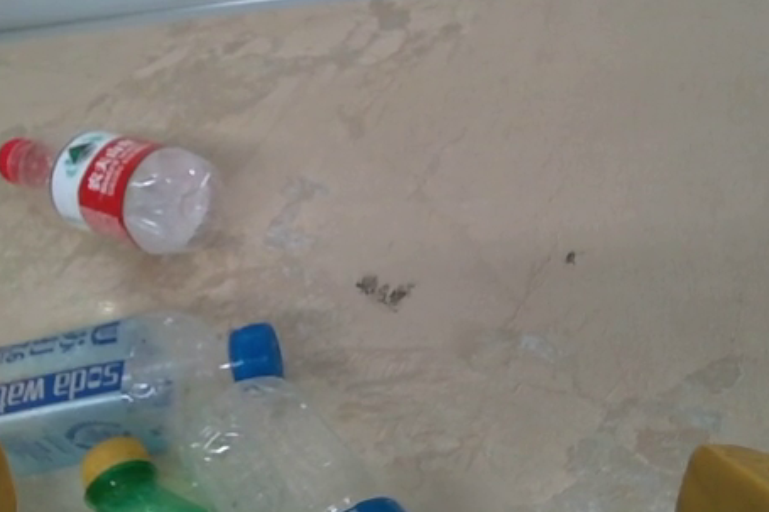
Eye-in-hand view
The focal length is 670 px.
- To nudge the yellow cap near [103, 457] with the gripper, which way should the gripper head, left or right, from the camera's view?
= left
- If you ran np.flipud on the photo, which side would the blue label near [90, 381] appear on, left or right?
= left
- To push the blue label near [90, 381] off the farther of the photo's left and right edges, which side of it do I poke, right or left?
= left
